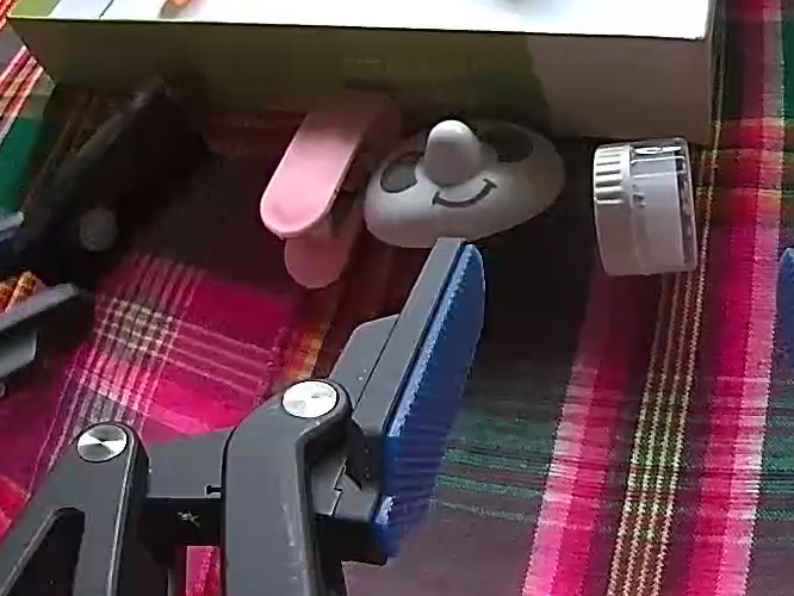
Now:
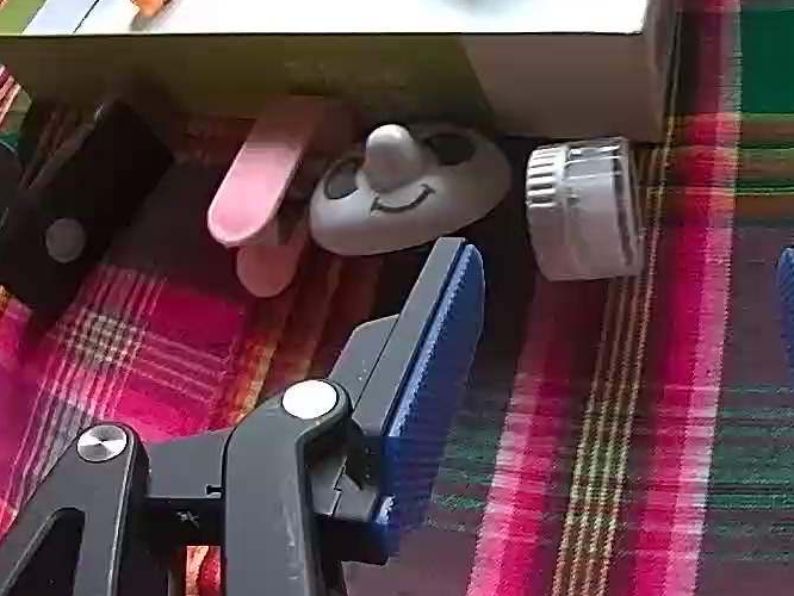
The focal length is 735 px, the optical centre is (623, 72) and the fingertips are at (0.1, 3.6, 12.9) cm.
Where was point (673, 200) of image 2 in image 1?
[722, 200]
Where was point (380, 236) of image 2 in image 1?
[439, 229]
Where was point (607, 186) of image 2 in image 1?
[670, 185]
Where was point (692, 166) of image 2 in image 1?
[739, 168]
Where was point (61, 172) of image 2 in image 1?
[100, 158]
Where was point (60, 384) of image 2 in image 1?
[89, 374]
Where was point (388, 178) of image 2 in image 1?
[449, 172]
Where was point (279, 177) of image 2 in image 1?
[335, 169]
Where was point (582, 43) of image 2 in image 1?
[646, 47]
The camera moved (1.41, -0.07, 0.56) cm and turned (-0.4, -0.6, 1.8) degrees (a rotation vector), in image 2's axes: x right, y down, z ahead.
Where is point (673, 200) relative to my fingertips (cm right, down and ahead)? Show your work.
Same point in image 1: (722, 200)
Lens distortion: small
With the camera's turn undone = (722, 200) rotated by (0.4, 0.6, -1.8) degrees = (734, 192)
Parallax in x = 734 - 673 = 61 px
Pixels from centre = 734 - 623 = 111 px
Depth = (focal length · move right - pixels from centre · move ahead) / parallax = (735 · 1.41 - 111 · 0.56) / 61 = (1036.35 - 62.16) / 61 = 974.19 / 61 = 16.0 cm
Right of the camera = (x - centre x) · depth / focal length = (673 - 623) · 16.0 / 735 = 1.1 cm
Down from the camera = (y - centre y) · depth / focal length = (200 - 72) · 16.0 / 735 = 2.8 cm
Offset = (right, down, depth) - fingertips = (1.1, 2.8, 16.0) - (0.1, 3.6, 12.9) = (1.0, -0.8, 3.1) cm
Between the fingers? no
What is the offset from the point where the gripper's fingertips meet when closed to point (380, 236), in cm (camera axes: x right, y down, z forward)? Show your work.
Same point in image 1: (439, 229)
Lens distortion: too large to triangulate
Depth by eye ≈ 13.6 cm
Right of the camera ≈ -4.8 cm
Down from the camera ≈ 3.2 cm
Offset = (right, down, depth) - fingertips = (-4.8, 3.2, 13.6) - (0.1, 3.6, 12.9) = (-4.9, -0.4, 0.7) cm
Between the fingers? maybe
